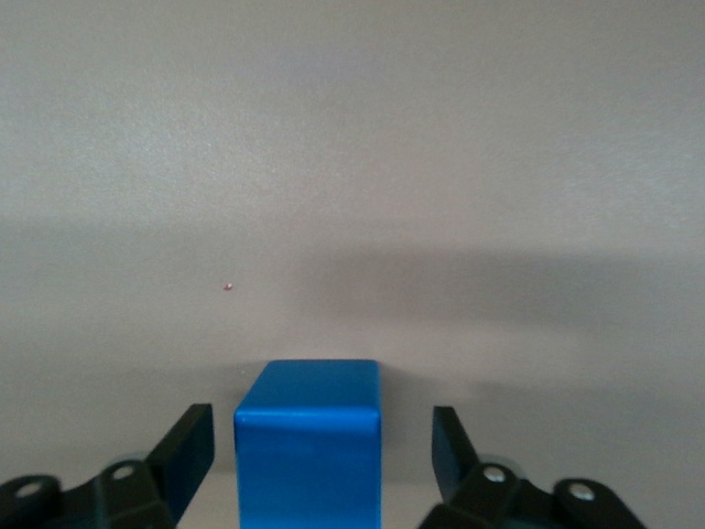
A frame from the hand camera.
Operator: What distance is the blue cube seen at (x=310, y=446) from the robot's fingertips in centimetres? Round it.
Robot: 2 cm
